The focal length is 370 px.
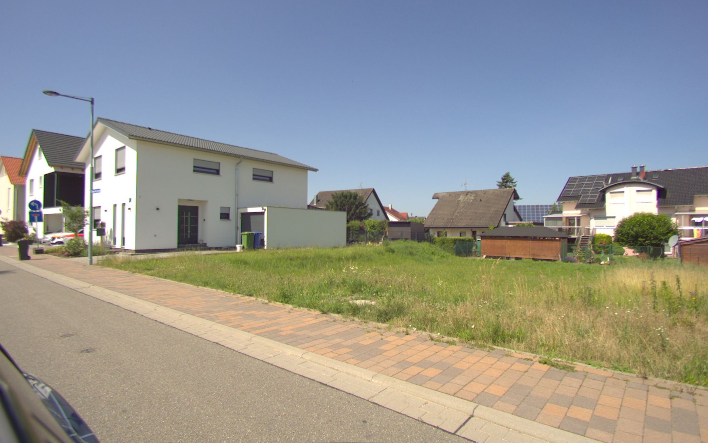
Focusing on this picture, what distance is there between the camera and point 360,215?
188ft

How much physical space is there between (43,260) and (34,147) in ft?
74.1

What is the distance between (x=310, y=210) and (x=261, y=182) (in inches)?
196

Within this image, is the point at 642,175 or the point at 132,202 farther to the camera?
the point at 642,175

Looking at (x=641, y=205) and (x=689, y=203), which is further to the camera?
(x=641, y=205)

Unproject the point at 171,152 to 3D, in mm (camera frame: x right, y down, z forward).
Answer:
(-9626, -3593, 20005)

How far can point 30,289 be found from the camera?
9.18 metres

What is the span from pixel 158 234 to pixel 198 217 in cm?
291

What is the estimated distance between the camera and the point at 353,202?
55961 millimetres

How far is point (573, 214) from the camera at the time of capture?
47.7m

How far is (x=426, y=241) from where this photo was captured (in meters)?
36.1

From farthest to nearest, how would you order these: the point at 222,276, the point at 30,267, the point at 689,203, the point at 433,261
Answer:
the point at 689,203 → the point at 433,261 → the point at 30,267 → the point at 222,276

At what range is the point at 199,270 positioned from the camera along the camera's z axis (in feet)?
40.5

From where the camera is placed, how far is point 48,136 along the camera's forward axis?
32910mm

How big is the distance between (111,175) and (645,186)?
51.0 meters

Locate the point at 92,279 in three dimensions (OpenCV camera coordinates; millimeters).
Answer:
(-7436, 1671, 10681)

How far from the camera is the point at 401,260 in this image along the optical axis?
26.5m

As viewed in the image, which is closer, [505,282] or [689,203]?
[505,282]

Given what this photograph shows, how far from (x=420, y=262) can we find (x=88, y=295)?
22163 mm

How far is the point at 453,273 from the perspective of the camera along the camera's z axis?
23.0 m

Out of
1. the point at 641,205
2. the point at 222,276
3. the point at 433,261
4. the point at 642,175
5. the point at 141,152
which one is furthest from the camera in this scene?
the point at 642,175

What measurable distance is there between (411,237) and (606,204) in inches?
1060

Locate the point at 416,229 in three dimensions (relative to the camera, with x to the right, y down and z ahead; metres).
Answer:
(6.40, 0.87, 34.55)
